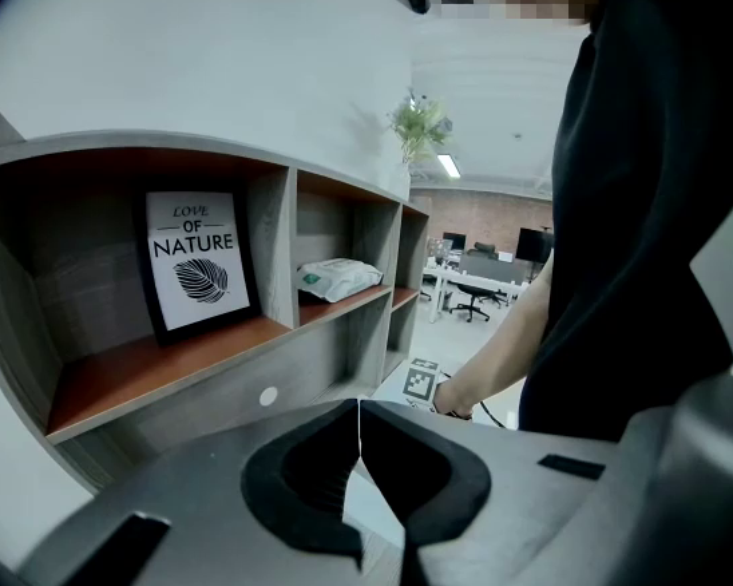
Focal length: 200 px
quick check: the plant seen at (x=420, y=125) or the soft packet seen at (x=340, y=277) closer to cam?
The soft packet is nearer the lens.
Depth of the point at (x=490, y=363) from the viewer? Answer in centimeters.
The depth is 31.4cm.
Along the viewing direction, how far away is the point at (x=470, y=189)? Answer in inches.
Close to 165.8in.
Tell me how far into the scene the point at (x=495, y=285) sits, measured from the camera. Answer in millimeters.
Approximately 2304mm.
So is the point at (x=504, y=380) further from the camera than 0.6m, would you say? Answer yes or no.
no
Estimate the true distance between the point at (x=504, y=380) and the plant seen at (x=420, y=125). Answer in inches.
Best guess: 24.7in.
